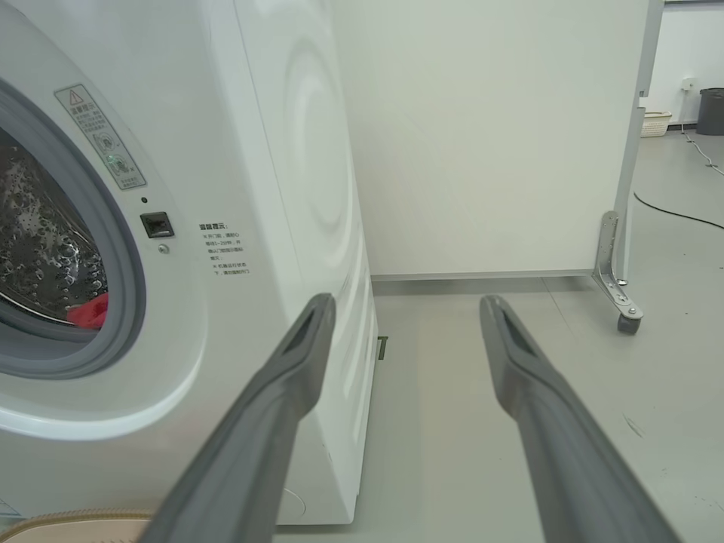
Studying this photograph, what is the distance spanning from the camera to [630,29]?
0.61 m

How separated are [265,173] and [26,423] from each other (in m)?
0.43

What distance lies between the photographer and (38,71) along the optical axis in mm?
256

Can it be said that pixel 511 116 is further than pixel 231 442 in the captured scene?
Yes

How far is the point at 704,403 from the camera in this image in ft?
1.86

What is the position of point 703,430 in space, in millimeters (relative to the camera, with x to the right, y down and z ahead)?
(542, 254, 527)

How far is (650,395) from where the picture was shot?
0.60 m

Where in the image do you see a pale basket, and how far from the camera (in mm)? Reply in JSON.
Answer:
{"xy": [654, 123], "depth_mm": 2246}

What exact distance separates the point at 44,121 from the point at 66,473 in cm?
42.6

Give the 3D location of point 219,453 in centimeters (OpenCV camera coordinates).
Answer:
(-2.3, 3.0, 6.2)

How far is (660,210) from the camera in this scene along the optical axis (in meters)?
1.28

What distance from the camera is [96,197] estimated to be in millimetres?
296

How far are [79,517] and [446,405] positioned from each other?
52.6 centimetres

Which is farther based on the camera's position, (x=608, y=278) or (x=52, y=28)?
(x=608, y=278)

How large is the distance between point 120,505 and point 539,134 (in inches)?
36.43

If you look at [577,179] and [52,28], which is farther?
[577,179]

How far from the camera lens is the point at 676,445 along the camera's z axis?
51.7cm

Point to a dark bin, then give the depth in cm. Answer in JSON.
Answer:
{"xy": [720, 110], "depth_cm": 209.6}

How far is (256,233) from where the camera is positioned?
0.924 feet
